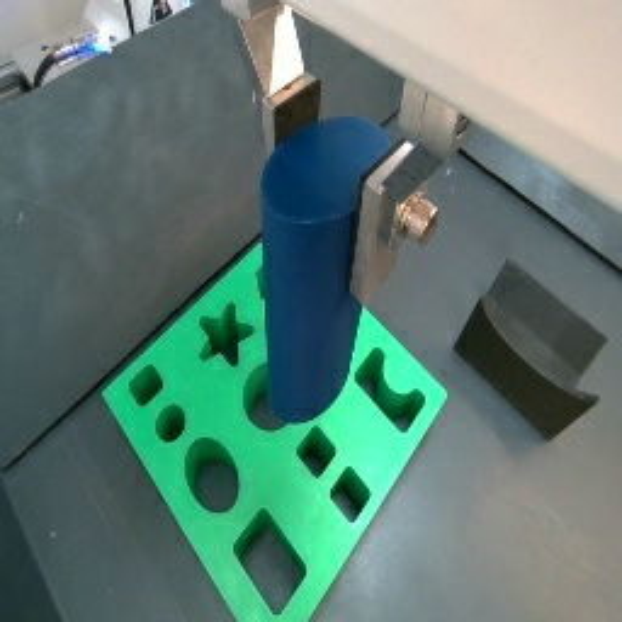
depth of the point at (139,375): 37 cm
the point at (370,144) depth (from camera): 14 cm
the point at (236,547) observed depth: 32 cm
